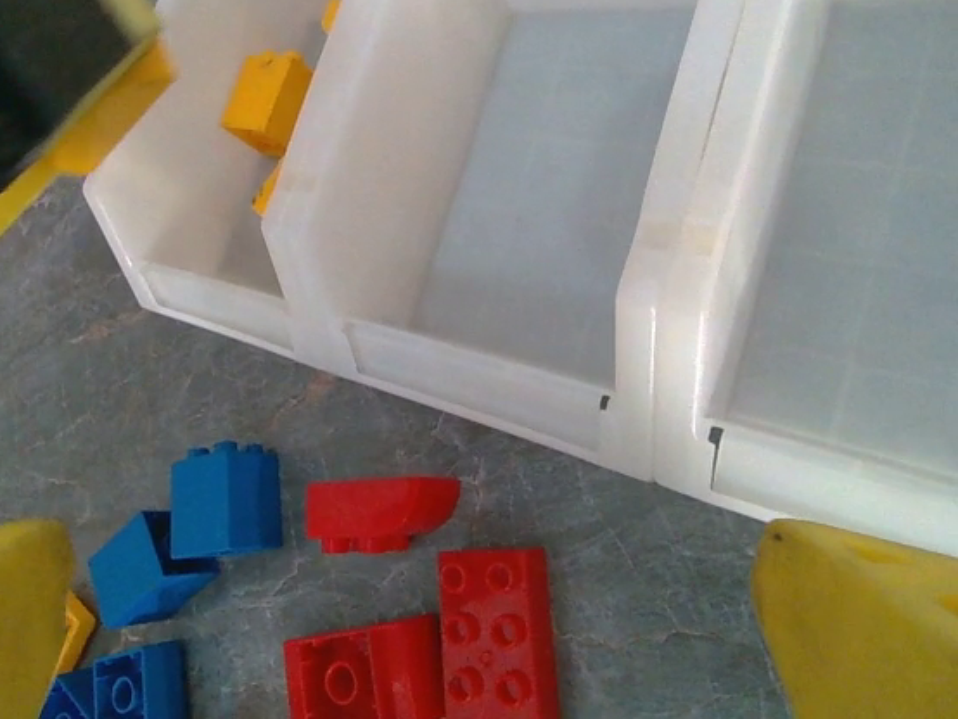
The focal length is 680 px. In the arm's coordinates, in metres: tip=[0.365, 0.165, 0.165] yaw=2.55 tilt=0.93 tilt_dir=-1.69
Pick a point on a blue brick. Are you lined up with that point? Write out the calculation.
Blue brick: pixel (137, 683)
Spot straight below the gripper: (653, 544)
Gap right in the image: about -0.208 m
Gap up in the image: about -0.055 m
Image right, in the arm's axes = (cos(yaw), sin(yaw)) = (cos(2.55), sin(2.55)) = (-0.830, 0.558)
Image up, in the arm's axes = (-sin(yaw), cos(yaw)) = (-0.558, -0.830)
Move = gap right * image right + gap up * image up = -0.208 * (-0.830, 0.558) + (-0.055) * (-0.558, -0.830) = (0.203, -0.070) m
Target = tip + move = (0.365, 0.165) + (0.203, -0.070) = (0.568, 0.095) m
Distance to move = sqrt(0.203^2 + (-0.070)^2) = 0.215 m
Lined up (within 0.02 m)? 0.215 >= 0.02, so no
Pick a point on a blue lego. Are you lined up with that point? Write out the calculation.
Blue lego: pixel (225, 489)
Spot straight below the gripper: (653, 544)
Gap right in the image: about -0.153 m
Gap up in the image: about 0.020 m
Image right, in the arm's axes = (cos(yaw), sin(yaw)) = (cos(2.55), sin(2.55)) = (-0.830, 0.558)
Image up, in the arm's axes = (-sin(yaw), cos(yaw)) = (-0.558, -0.830)
Move = gap right * image right + gap up * image up = -0.153 * (-0.830, 0.558) + 0.020 * (-0.558, -0.830) = (0.116, -0.102) m
Target = tip + move = (0.365, 0.165) + (0.116, -0.102) = (0.481, 0.063) m
Distance to move = sqrt(0.116^2 + (-0.102)^2) = 0.154 m
Lined up (within 0.02 m)? 0.154 >= 0.02, so no
